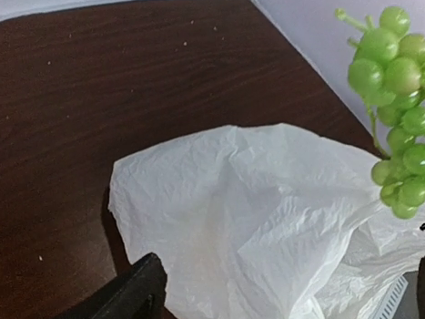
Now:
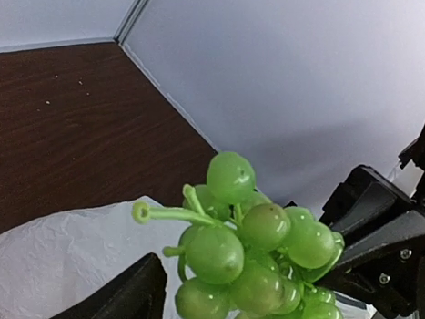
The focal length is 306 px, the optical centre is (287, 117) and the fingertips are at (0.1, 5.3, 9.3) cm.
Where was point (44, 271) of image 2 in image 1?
[200, 178]
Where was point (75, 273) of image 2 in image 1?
[236, 179]
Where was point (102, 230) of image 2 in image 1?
[266, 141]
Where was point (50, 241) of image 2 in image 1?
[212, 150]
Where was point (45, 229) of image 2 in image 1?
[207, 139]
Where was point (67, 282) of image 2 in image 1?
[224, 188]
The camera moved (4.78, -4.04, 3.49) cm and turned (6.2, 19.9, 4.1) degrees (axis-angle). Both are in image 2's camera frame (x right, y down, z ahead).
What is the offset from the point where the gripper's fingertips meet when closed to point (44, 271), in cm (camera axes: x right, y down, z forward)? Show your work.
Match in image 1: (200, 178)
Lens distortion: too large to triangulate
Depth ≈ 17.7 cm
Right of the camera ≈ -20.3 cm
Down from the camera ≈ 12.8 cm
Offset = (right, down, depth) − fingertips = (-20.3, 12.8, 17.7) − (0.1, 5.3, 9.3) = (-20.4, 7.5, 8.4) cm
Between the fingers? no
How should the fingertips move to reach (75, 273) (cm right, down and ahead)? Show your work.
Match in image 1: (236, 179)
Lens distortion: too large to triangulate
Depth ≈ 18.2 cm
Right of the camera ≈ -16.9 cm
Down from the camera ≈ 12.4 cm
Offset = (right, down, depth) − fingertips = (-16.9, 12.4, 18.2) − (0.1, 5.3, 9.3) = (-17.0, 7.1, 8.9) cm
Between the fingers? no
